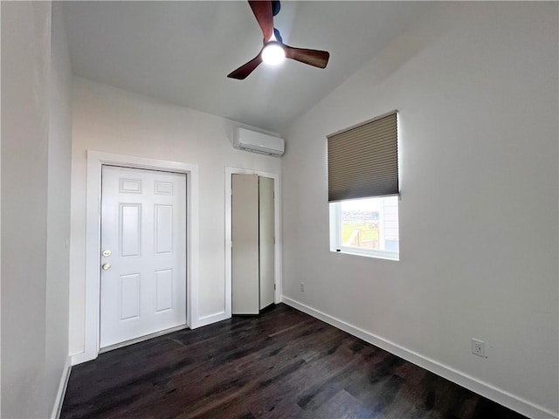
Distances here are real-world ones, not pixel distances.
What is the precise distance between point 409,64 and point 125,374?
3.76 m

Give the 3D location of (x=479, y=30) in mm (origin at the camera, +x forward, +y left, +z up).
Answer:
(1821, -1524, 1371)

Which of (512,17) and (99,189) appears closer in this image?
(512,17)

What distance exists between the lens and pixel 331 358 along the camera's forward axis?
2.25 meters

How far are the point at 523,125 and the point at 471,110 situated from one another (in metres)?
0.35

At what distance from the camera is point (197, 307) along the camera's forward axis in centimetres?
289

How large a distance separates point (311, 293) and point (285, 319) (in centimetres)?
48

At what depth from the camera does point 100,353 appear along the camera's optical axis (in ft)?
7.59

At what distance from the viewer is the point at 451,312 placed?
1.96 m

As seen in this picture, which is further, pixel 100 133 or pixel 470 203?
pixel 100 133

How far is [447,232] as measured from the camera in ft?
6.52

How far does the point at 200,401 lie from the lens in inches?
68.6

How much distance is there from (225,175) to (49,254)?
205 cm

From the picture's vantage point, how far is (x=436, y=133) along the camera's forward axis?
6.74 feet

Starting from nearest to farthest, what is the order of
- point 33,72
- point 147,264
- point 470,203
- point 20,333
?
point 20,333 < point 33,72 < point 470,203 < point 147,264

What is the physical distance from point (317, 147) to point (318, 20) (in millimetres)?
1386

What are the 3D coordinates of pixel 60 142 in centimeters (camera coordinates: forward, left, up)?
(168, 154, 47)

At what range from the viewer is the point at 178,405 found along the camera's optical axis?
1.71 meters

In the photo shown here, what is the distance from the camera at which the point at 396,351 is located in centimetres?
229

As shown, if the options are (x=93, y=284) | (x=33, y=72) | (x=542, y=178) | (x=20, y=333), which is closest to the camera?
(x=20, y=333)

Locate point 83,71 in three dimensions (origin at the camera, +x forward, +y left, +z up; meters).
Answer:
(2.20, 1.81, 1.28)

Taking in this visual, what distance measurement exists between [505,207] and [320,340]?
204 cm

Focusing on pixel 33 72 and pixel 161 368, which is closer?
pixel 33 72
